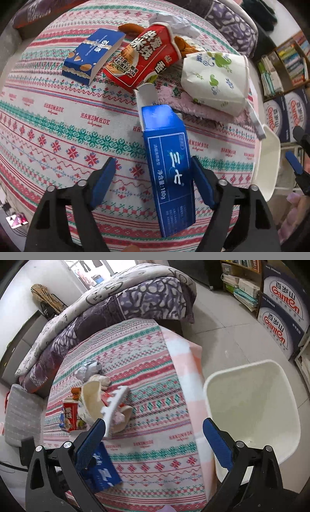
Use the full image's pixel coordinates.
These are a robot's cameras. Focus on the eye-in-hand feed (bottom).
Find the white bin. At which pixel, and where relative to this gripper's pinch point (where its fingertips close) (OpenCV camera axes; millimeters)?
(251, 399), offset (253, -2, 107)

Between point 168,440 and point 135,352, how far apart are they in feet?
0.751

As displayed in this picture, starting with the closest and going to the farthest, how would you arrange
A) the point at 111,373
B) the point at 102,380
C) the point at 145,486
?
1. the point at 145,486
2. the point at 102,380
3. the point at 111,373

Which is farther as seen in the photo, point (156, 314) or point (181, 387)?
point (156, 314)

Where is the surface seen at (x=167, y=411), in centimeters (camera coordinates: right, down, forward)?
(2.4, 4.5, 21.8)

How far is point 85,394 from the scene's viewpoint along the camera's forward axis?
7.36 inches

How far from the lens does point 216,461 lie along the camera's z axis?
0.150m

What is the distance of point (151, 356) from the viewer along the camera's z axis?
0.285m

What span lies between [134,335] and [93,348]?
180mm

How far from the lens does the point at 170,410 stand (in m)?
0.217

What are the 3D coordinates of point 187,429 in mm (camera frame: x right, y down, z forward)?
(56, 73, 192)

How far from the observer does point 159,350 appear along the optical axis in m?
0.287

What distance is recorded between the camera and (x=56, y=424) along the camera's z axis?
0.314 metres

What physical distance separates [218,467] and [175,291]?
0.557 meters

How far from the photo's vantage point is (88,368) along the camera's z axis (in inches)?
11.39

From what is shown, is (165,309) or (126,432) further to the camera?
(165,309)

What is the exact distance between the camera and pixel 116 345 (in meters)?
0.339

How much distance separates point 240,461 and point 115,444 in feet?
0.766
